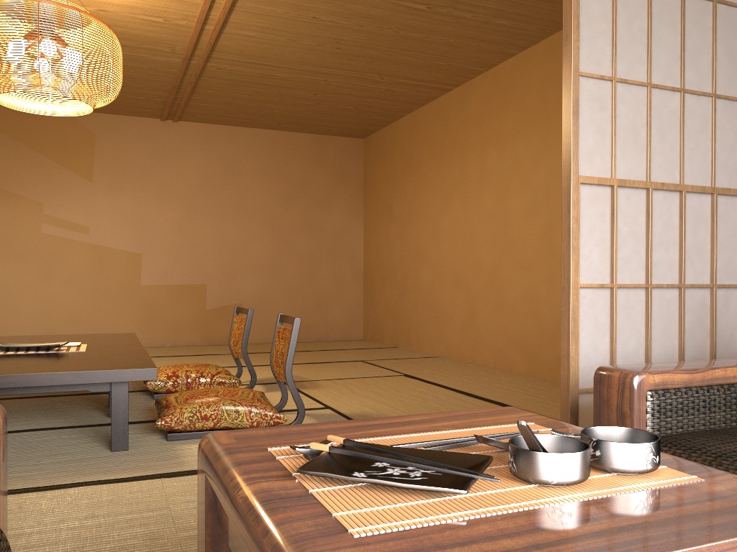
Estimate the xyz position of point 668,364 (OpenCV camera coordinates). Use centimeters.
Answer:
(67, 17, 143)

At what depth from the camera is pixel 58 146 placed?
6601 millimetres

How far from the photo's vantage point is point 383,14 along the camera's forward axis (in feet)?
13.9

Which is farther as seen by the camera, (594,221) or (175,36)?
(175,36)

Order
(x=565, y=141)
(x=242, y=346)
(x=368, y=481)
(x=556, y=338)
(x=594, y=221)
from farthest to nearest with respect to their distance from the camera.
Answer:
(x=556, y=338) → (x=242, y=346) → (x=594, y=221) → (x=565, y=141) → (x=368, y=481)

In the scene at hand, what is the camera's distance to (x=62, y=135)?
6614mm

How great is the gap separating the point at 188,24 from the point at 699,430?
166 inches

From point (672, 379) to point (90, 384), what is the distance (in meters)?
2.23

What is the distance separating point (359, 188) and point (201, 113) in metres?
2.10

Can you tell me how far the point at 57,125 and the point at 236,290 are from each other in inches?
99.3

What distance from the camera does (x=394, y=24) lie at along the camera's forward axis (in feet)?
14.5

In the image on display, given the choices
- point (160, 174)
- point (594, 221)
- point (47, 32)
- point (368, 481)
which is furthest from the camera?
point (160, 174)

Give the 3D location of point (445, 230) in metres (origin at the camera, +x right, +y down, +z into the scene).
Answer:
(0.73, -0.55, 6.02)

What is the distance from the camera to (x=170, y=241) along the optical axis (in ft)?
23.1

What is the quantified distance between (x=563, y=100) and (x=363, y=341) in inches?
239

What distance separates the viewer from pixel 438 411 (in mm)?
3529

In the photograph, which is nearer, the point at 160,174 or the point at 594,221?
the point at 594,221

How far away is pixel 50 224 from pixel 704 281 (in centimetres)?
602

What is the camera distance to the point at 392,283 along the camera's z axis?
7.12 metres

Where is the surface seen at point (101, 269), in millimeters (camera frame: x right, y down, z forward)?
(-2829, -200, 6770)

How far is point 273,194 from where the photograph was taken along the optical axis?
7.48m

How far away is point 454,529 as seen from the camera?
54 centimetres
